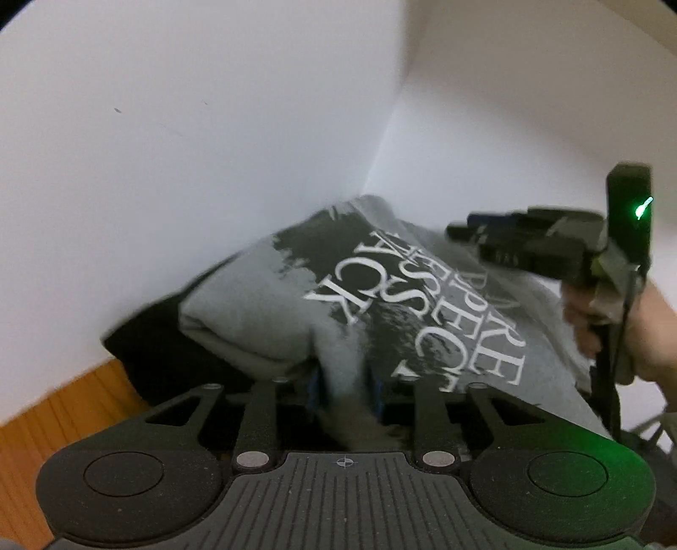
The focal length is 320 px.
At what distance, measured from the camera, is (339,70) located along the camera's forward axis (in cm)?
22.4

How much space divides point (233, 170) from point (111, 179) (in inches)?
3.59

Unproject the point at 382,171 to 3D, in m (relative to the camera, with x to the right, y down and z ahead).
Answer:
(0.051, -0.159, 0.406)

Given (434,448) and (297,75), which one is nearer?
(434,448)

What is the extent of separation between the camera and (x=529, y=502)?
0.134 feet

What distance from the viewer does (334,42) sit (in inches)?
7.84

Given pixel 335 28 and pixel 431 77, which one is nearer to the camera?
pixel 335 28

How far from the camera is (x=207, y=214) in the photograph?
0.661 feet

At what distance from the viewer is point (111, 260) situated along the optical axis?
0.148 meters

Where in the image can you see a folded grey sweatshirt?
[262,305]

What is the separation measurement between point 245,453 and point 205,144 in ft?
0.587

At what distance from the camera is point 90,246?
0.131 meters

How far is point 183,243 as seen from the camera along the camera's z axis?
19.4 cm

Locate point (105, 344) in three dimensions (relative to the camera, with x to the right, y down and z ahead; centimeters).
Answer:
(-15.0, 3.5, 15.5)

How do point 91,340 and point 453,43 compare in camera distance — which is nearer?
point 91,340

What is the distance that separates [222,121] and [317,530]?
20.8 centimetres

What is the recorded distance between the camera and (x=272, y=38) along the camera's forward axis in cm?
15.5

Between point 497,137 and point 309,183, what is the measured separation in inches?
13.08
